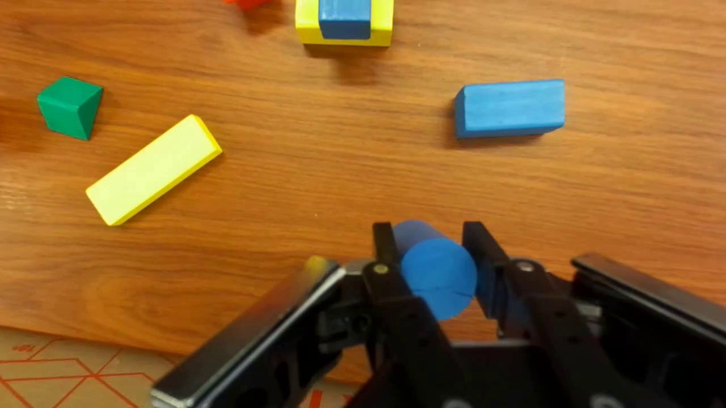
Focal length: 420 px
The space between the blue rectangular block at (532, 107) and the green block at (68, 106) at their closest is 24.6 cm.
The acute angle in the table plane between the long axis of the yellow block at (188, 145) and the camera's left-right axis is 35°.
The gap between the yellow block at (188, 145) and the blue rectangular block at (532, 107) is 15.9 cm.
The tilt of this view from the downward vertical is 3°.
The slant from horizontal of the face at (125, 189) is 3°.
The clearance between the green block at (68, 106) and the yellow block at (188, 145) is 3.3 cm.
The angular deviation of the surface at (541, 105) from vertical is 89°.
